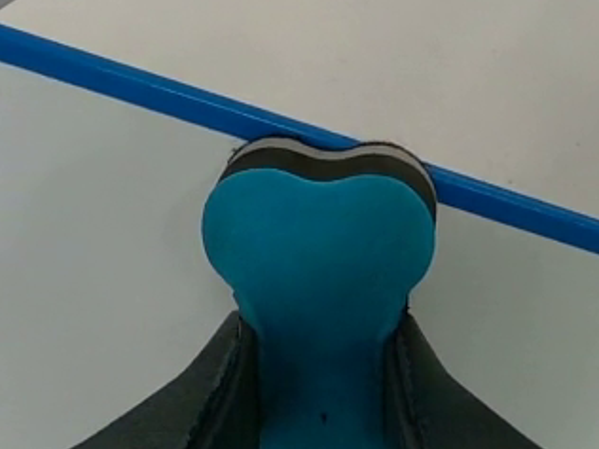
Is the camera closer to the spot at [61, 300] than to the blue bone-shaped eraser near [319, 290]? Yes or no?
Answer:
No.
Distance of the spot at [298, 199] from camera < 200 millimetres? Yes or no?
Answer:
Yes.
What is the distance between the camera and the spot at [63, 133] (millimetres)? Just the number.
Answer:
144
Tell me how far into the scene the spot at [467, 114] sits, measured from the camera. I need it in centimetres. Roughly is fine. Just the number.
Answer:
38
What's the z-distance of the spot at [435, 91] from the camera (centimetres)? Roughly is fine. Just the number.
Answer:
39
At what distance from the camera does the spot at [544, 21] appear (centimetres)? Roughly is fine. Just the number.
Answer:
42
